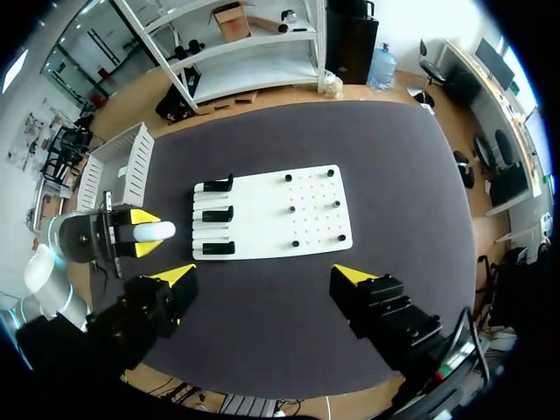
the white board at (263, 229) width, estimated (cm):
15.7
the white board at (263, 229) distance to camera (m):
0.326
